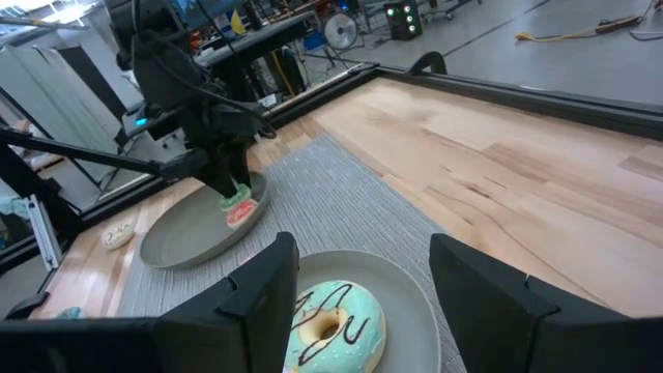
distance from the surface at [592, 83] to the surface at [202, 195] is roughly two hundred thirty-nine centimetres
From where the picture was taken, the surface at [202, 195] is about fifty-four centimetres away.
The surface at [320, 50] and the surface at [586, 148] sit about four hundred ninety-one centimetres from each other.
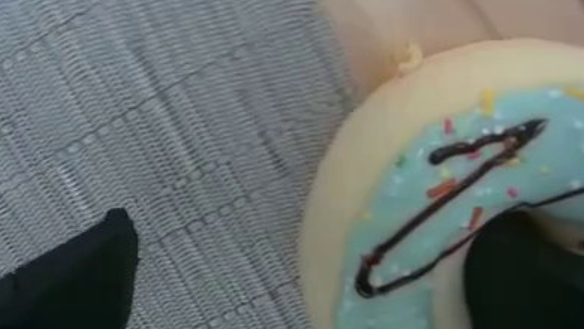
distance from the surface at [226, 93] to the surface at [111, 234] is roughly four centimetres
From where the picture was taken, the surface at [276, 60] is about eleven centimetres away.
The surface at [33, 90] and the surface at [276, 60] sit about six centimetres from each other.
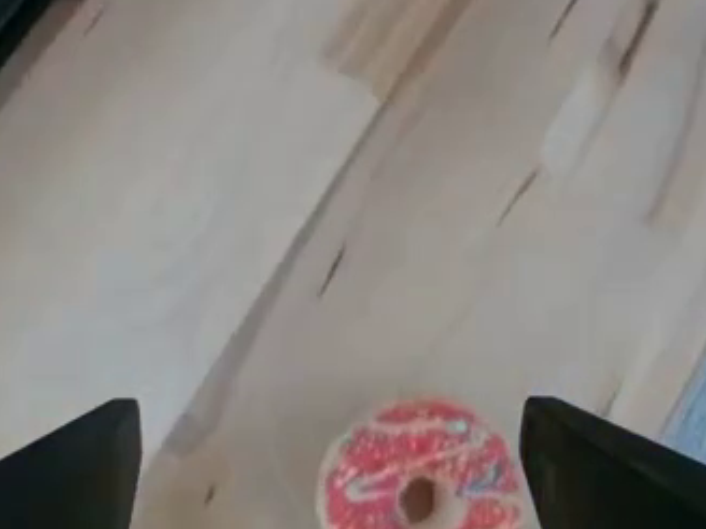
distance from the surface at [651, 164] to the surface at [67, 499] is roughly twenty centimetres
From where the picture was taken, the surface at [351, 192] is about twenty-one centimetres away.
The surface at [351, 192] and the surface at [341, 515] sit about nine centimetres from each other.
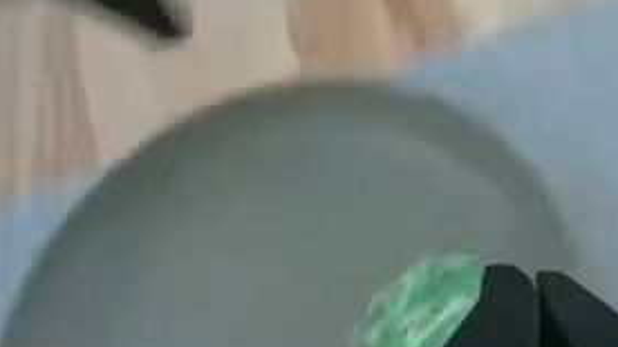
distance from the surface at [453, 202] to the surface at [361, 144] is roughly four centimetres
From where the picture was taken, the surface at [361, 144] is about twenty-seven centimetres away.
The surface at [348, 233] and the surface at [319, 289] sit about two centimetres from each other.
